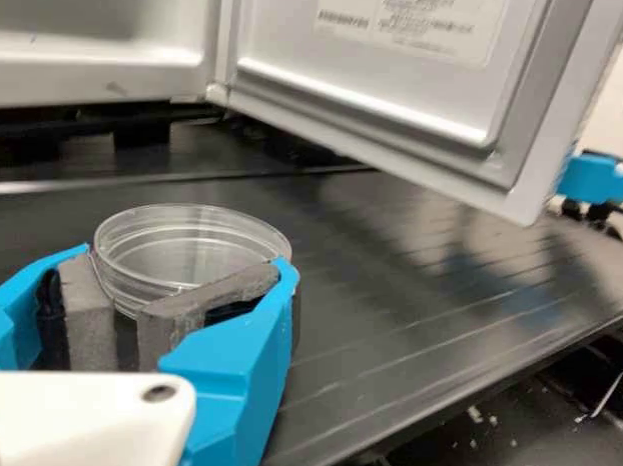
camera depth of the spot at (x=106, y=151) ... 0.377 m.
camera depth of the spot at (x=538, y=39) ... 0.248 m.
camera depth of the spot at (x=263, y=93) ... 0.412 m.
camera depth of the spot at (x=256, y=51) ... 0.411 m.
